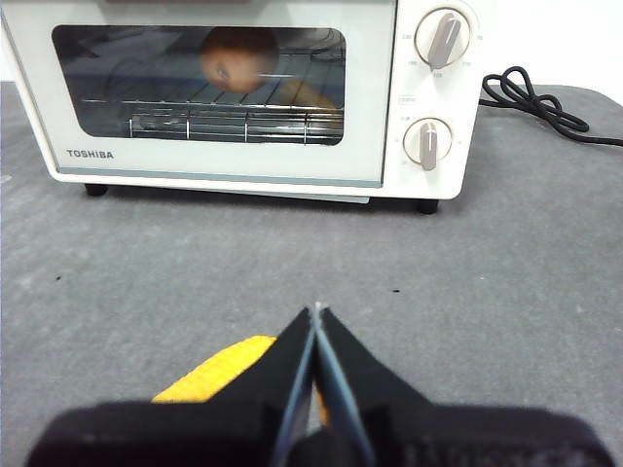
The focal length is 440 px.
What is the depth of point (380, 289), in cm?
31.6
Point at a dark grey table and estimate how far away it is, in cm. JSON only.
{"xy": [506, 282], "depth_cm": 32.3}
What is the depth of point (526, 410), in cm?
5.9
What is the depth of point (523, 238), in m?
0.369
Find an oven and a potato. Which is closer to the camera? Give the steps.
Oven: pixel (243, 161), depth ≈ 37.1 cm
Potato: pixel (236, 57), depth ≈ 32.6 cm
Comparison: 32.6 < 37.1
Closer to the camera: potato
